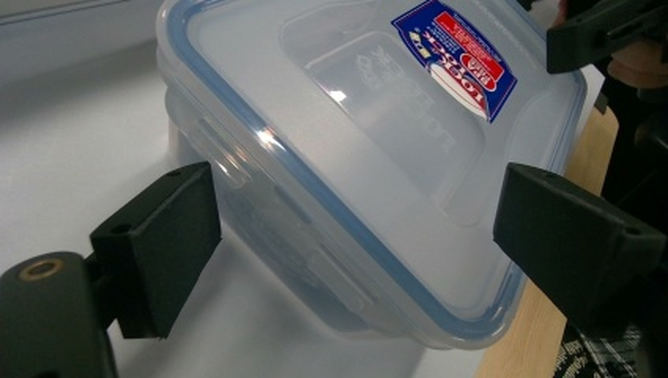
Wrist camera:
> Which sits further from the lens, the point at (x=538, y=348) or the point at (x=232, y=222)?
the point at (x=538, y=348)
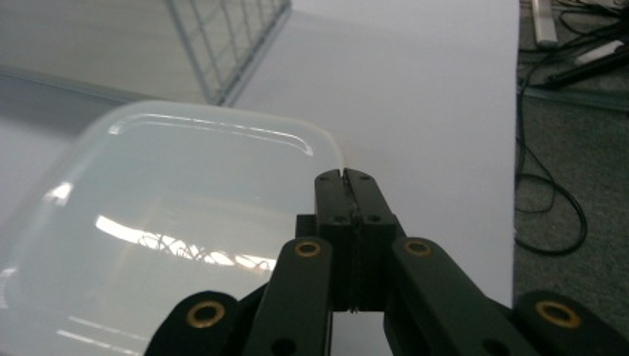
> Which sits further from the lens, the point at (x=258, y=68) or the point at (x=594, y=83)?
the point at (x=594, y=83)
